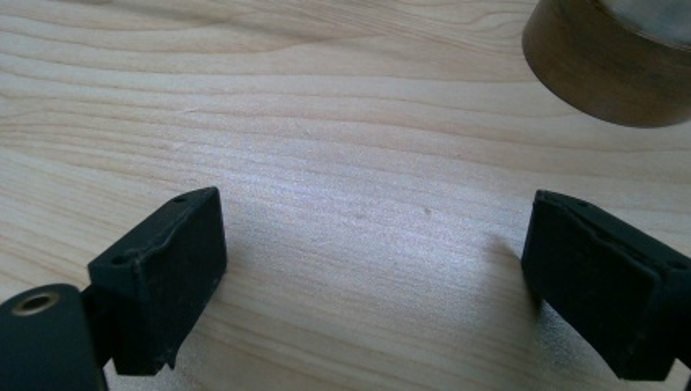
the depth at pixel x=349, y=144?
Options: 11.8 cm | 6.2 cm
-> 11.8 cm
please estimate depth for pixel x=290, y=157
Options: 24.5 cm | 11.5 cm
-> 11.5 cm
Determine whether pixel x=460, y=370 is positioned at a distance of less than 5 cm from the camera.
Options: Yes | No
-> No
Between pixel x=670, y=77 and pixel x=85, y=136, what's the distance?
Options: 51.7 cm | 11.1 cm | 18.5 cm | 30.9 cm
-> 18.5 cm
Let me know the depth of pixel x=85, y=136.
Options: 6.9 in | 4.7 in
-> 4.7 in
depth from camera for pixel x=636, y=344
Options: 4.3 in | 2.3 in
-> 2.3 in
